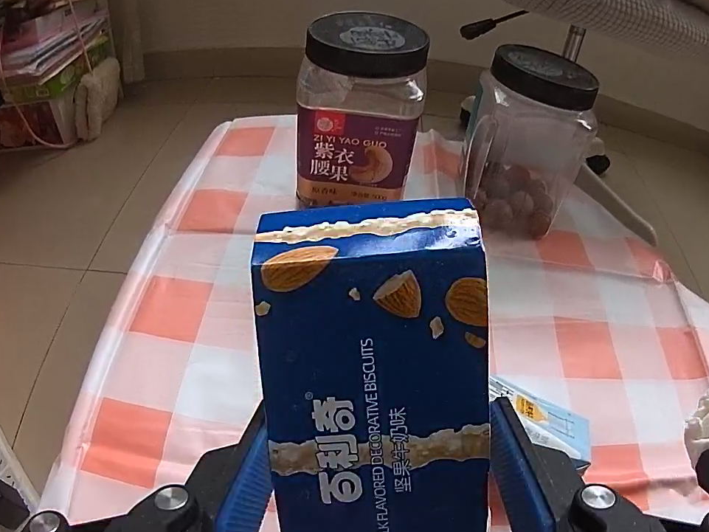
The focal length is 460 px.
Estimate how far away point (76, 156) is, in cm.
88.1
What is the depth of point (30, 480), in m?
0.440
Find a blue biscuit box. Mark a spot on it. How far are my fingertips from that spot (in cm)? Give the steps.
Where the fingertips would meet: at (384, 417), depth ≈ 13.1 cm
Blue biscuit box: at (372, 304), depth ≈ 10.1 cm
Forward = object depth - fingertip depth = 10.1 - 13.1 = -3.0 cm
Right of the fingertips ≈ -0.3 cm
Down from the fingertips ≈ -3.3 cm
Straight-line distance = √(forward² + right² + down²) = √((-3.0)² + (-0.3)² + (-3.3)²) = 4.5 cm
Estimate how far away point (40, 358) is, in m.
0.557
